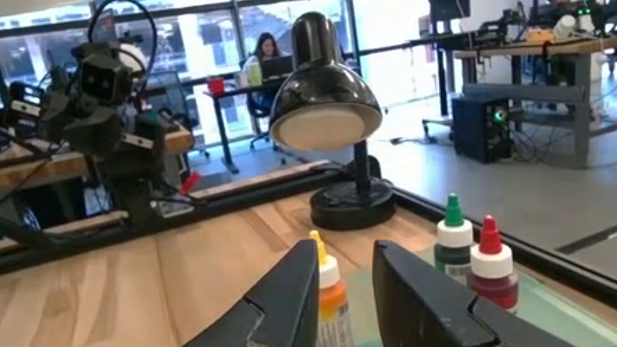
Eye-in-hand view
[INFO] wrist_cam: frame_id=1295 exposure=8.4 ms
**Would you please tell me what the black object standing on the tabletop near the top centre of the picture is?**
It is a black desk lamp.

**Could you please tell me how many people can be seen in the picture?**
There is one person visible.

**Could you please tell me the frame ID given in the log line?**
The frame ID is 1295.

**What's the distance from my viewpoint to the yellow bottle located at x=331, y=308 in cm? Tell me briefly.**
The range from the camera to the yellow bottle located at x=331, y=308 is 32.8 centimeters.

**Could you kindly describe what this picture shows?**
A gripper reaches over a wooden tabletop with a black desk lamp and three small bottles with coloured tips, while a robot arm, desks and a seated person appear in the background.

